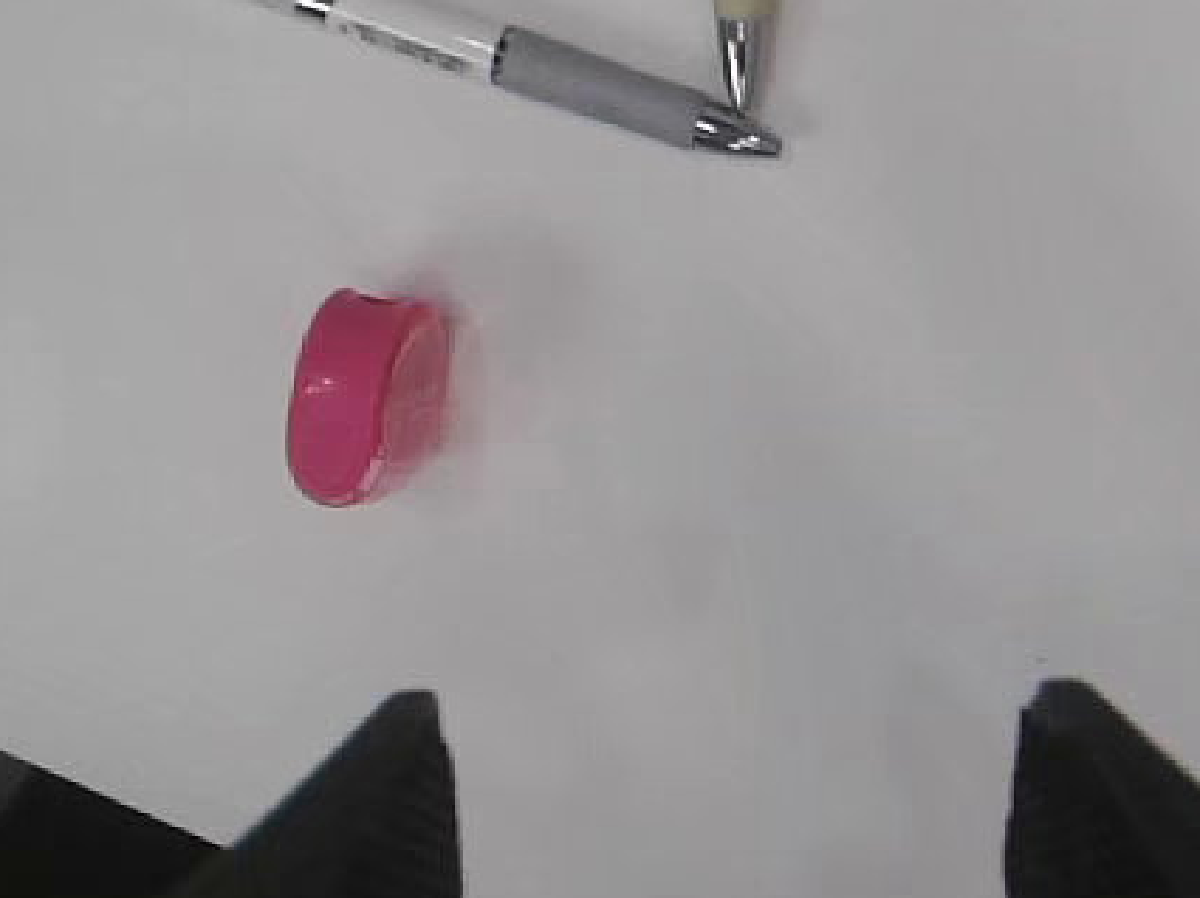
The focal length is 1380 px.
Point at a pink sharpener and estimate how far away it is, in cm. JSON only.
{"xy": [371, 396], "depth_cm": 25.6}
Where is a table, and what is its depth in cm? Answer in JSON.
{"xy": [715, 741], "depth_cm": 30.1}
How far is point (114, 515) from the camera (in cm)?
30.6
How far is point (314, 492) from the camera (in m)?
0.26
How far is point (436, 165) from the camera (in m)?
0.28
